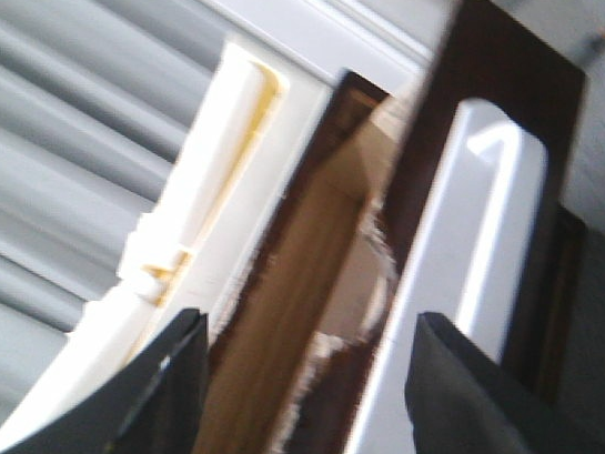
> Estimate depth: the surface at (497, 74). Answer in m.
Close to 0.246 meters.
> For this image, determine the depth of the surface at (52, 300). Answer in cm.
That's 74.8 centimeters.
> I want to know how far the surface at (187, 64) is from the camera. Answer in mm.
Around 919 millimeters.
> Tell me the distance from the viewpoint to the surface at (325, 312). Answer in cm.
Around 42.1 centimeters.
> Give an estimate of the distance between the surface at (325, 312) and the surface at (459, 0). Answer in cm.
That's roughly 24.7 centimeters.
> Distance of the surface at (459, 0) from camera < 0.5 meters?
yes
